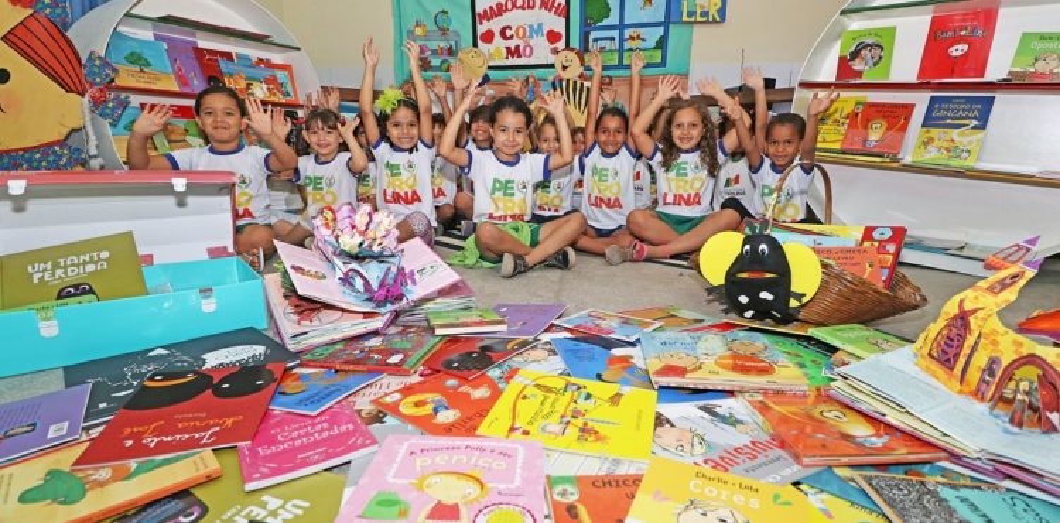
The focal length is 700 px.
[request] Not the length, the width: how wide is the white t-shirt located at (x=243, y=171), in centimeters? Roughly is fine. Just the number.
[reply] 32
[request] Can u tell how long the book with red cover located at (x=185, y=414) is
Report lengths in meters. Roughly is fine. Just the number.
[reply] 0.34
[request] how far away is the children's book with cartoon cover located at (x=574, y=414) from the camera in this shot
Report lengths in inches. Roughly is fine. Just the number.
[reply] 42
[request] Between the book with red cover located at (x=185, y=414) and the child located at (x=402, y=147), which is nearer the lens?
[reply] book with red cover
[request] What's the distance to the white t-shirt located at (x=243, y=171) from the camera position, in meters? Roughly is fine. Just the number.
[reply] 2.26
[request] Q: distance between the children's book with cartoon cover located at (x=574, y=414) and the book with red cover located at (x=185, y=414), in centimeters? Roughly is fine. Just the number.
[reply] 59
